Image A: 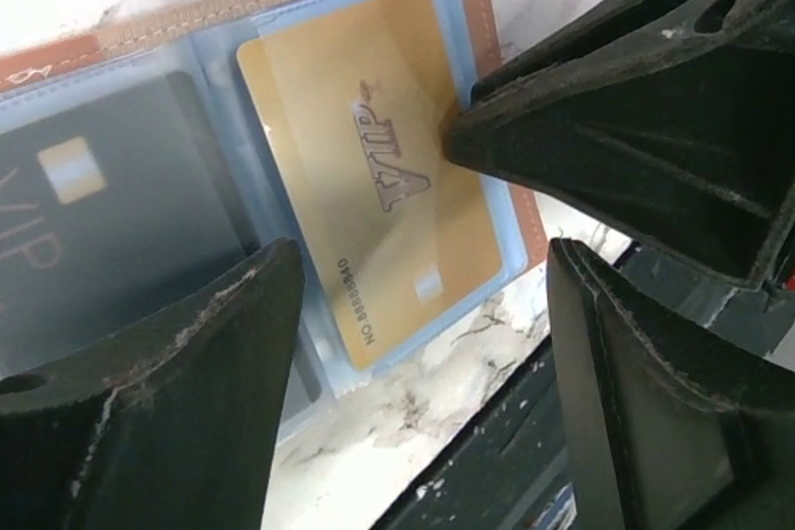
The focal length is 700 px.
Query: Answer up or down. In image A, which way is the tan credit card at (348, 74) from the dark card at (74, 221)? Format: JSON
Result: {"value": "up"}
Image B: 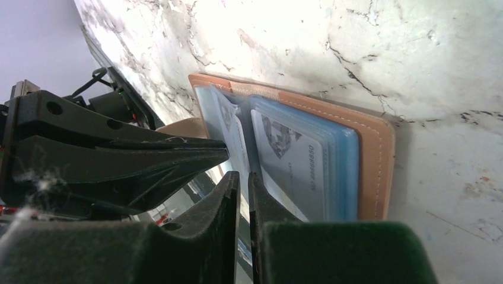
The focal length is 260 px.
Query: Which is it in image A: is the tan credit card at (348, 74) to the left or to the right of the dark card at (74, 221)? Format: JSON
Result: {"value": "right"}
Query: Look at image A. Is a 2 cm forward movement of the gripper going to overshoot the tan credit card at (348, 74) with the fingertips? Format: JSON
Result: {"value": false}
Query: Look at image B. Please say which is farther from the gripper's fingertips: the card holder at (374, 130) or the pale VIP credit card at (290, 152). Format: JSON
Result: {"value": "card holder"}
